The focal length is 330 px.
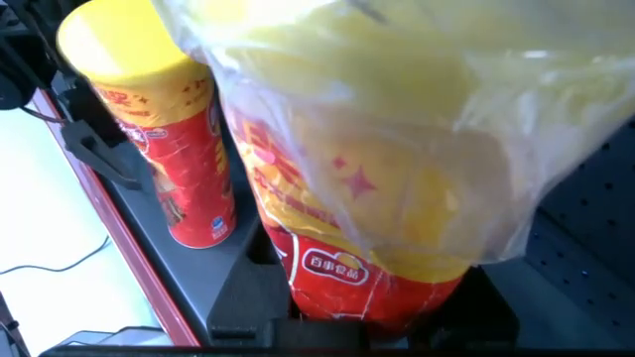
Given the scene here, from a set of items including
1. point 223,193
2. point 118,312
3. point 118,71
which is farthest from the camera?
point 118,312

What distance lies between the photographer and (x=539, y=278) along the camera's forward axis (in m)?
0.354

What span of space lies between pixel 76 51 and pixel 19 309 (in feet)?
5.344

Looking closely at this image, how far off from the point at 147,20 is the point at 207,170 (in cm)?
9.9

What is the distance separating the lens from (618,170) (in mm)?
283

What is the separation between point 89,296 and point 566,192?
1.591 meters

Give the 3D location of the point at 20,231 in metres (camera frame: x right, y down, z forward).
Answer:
(-1.293, 0.241, 1.413)

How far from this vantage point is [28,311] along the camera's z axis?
127.1 centimetres

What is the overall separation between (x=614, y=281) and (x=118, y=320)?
1.486 meters

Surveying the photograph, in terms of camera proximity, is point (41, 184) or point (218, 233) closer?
point (218, 233)

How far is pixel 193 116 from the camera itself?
19.0 cm

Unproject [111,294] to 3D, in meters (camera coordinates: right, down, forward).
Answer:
(-0.824, 0.475, 1.304)

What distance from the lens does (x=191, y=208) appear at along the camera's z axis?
10.04 inches

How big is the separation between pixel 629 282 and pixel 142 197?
20.21 inches

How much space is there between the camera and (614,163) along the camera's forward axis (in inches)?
11.11

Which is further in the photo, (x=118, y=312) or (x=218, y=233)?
(x=118, y=312)

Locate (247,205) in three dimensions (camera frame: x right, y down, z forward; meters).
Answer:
(-0.075, 0.032, 0.360)

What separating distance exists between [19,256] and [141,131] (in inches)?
66.65

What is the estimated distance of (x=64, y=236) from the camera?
4.623ft

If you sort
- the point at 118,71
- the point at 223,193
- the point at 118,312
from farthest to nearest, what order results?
the point at 118,312, the point at 223,193, the point at 118,71

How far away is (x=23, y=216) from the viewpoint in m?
1.443

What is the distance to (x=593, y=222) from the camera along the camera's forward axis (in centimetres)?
31.4

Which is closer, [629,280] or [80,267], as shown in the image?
[629,280]
